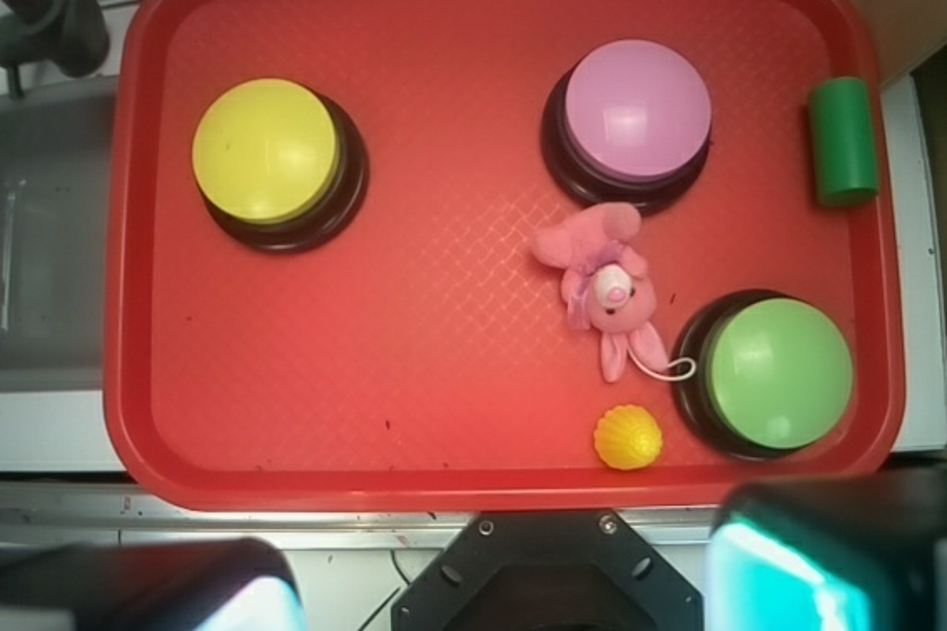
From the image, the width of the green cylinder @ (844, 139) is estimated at 3.3 cm.
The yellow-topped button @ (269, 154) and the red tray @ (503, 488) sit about 21.6 cm from each other.
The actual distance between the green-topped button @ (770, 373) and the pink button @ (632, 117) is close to 15.2 cm.
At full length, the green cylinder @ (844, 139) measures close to 7.3 cm.
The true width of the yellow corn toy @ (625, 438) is 3.7 cm.
